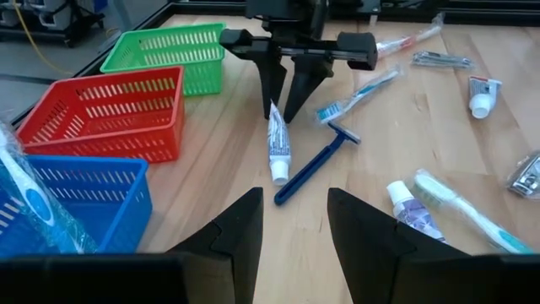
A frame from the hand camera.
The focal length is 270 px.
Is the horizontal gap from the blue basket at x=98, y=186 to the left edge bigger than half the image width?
no
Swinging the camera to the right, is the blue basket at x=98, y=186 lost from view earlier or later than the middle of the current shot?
earlier
